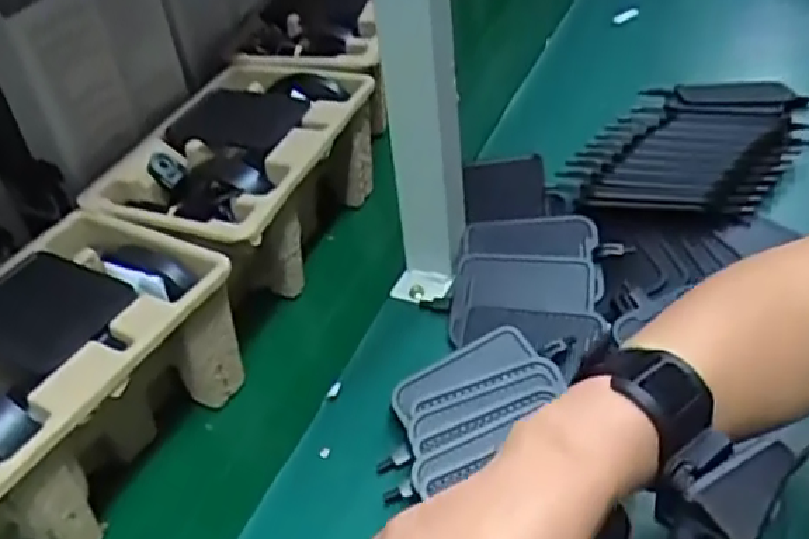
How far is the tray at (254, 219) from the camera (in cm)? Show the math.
Endpoints: (82, 192), (371, 192)
Real size ≈ 23.4 cm
Apparent size = 371 − 82 = 289 px
Focal length ≈ 810 px
Distance from the camera = focal length × real size ÷ apparent size = 810 × 23.4 ÷ 289 = 65.6 cm
